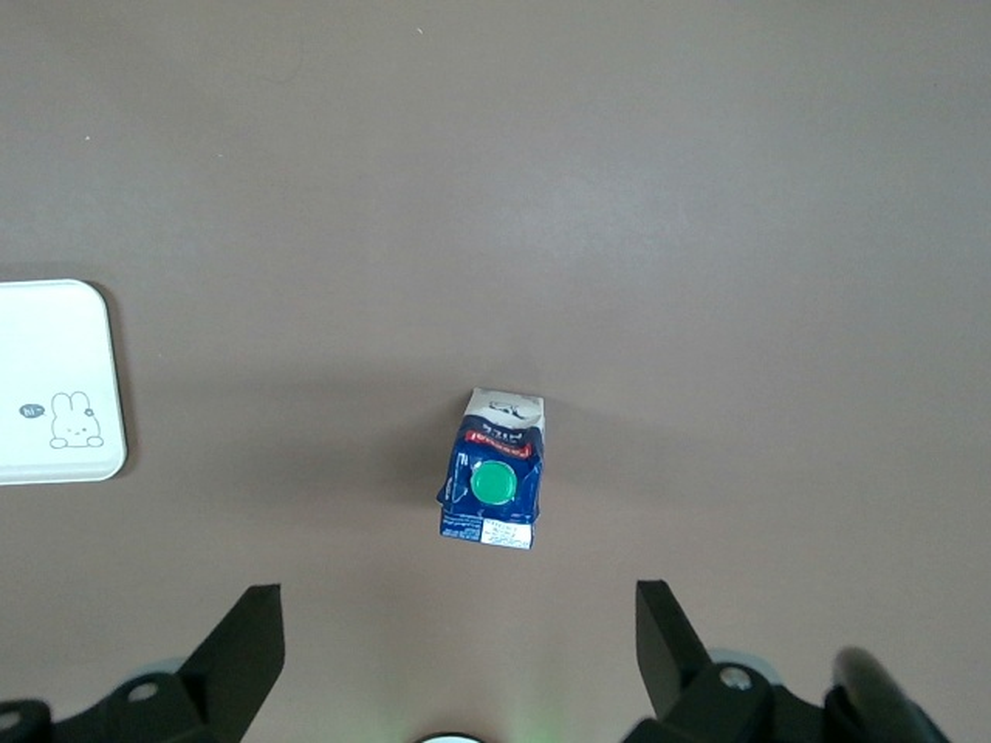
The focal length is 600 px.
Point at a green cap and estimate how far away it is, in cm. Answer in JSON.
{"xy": [493, 479], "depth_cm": 44.6}
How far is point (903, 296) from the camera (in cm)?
62.0
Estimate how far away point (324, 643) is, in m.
0.695
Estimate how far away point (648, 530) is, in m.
0.665
